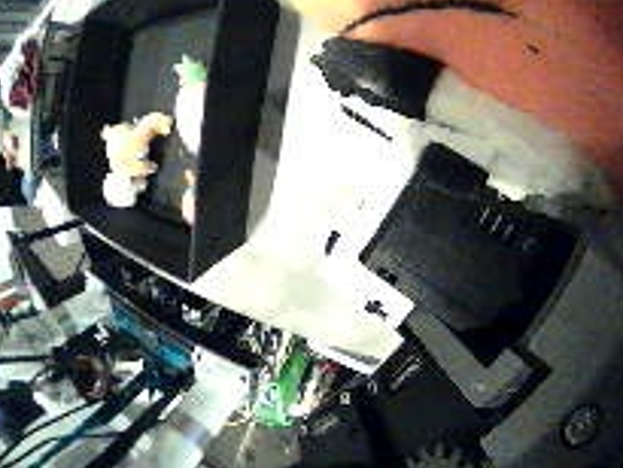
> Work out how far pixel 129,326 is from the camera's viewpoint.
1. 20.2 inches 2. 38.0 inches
1. 20.2 inches
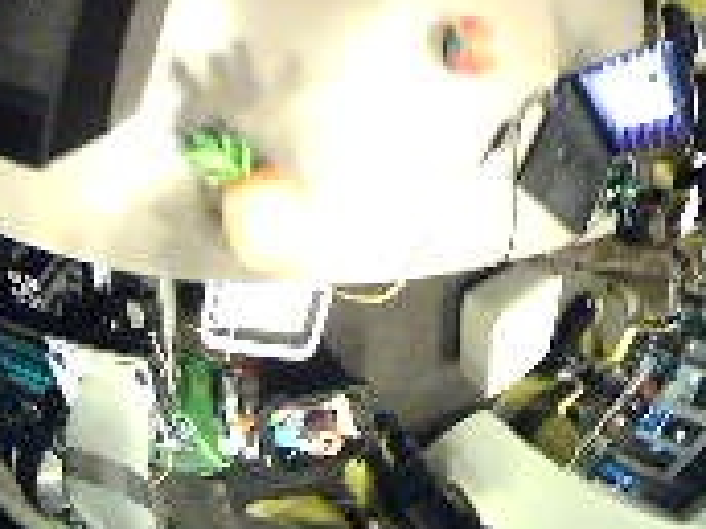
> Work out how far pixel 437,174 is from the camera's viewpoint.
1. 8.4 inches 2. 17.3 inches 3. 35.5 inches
2. 17.3 inches
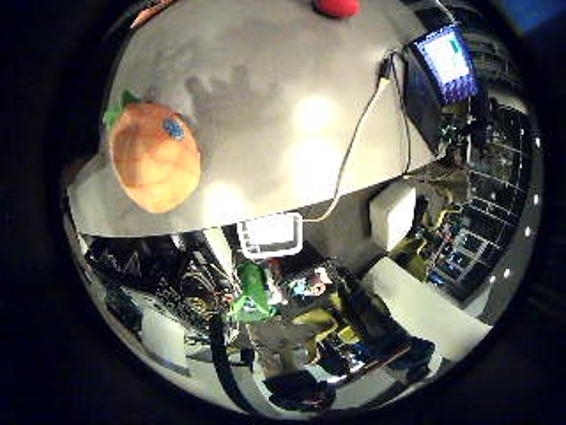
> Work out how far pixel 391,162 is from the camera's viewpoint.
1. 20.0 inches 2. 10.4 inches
2. 10.4 inches
